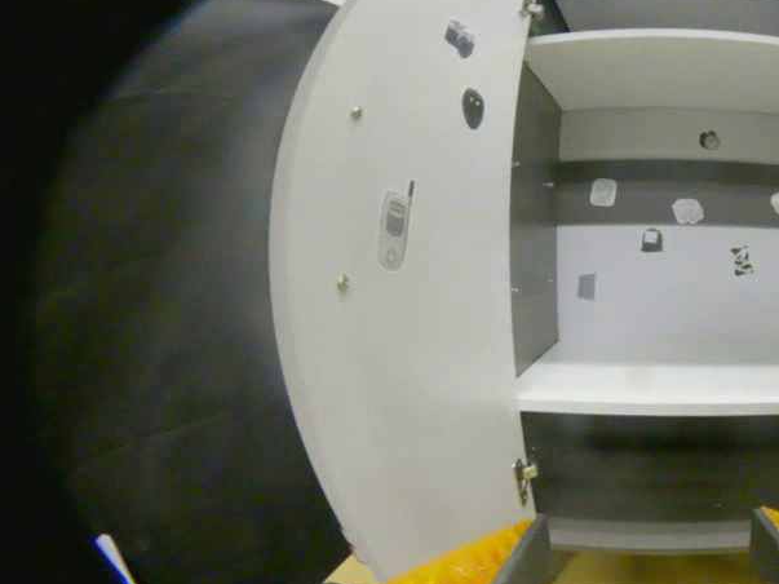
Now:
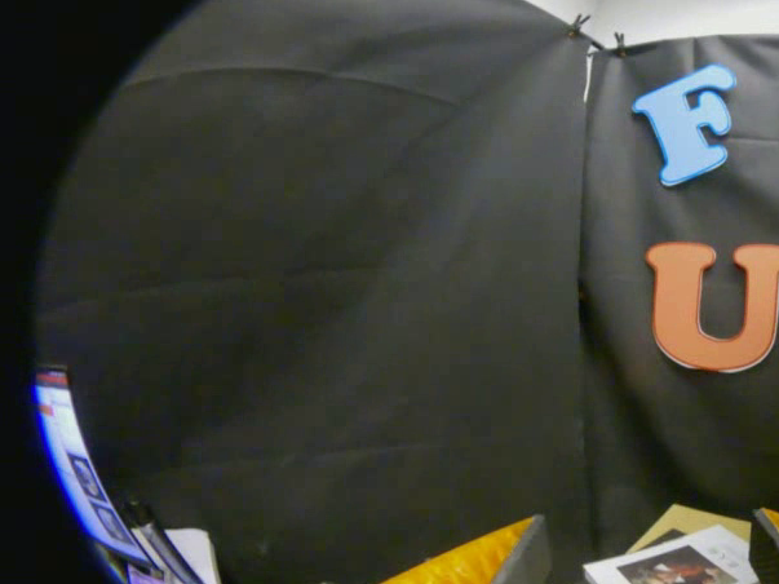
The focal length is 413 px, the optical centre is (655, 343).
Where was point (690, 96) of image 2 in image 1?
hidden
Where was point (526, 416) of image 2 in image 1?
hidden
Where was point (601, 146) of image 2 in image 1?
hidden
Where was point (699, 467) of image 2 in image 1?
hidden
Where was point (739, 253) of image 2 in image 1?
hidden
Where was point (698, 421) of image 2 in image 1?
hidden
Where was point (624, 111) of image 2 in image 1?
hidden
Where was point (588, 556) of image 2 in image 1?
hidden
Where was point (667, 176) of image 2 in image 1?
hidden
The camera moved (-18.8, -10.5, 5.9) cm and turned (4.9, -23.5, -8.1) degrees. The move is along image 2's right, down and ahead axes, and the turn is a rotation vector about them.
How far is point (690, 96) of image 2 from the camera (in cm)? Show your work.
Match in image 1: hidden, so can't triangulate
Estimated depth ≈ 82.9 cm
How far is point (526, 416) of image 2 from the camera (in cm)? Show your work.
Match in image 1: hidden, so can't triangulate
Estimated depth ≈ 83.3 cm
